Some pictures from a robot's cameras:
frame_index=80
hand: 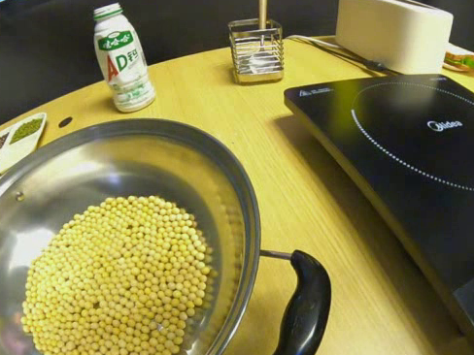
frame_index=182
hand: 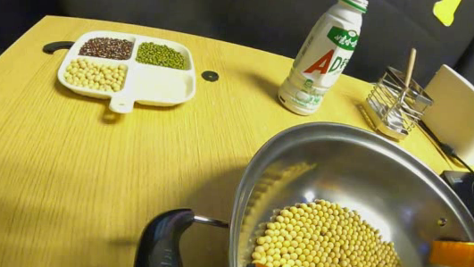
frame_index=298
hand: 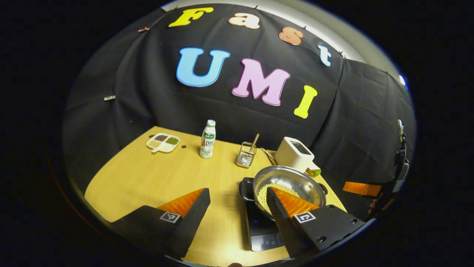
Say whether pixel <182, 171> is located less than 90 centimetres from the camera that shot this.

yes

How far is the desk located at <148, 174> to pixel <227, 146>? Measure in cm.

49.0

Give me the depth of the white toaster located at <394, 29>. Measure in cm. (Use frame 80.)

40.3

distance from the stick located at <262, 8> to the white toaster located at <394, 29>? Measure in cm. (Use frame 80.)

21.5

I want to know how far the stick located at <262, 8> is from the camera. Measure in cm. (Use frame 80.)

45.3

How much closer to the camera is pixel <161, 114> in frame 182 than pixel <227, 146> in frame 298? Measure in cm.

44.0

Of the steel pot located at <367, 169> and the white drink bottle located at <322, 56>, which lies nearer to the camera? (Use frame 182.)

steel pot

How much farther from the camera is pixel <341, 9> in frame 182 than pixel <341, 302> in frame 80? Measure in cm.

11.5

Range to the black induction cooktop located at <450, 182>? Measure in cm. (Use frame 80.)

20.6

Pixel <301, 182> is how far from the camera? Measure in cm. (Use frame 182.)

24.1

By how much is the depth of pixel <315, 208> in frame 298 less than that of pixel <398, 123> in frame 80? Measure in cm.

19.7

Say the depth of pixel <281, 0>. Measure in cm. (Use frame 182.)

54.8

